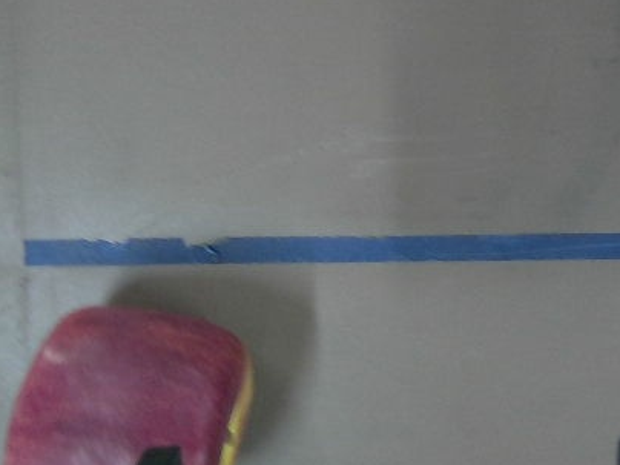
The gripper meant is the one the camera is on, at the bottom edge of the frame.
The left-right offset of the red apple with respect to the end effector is 8.1 cm left.
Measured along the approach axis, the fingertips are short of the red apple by 6.3 cm.
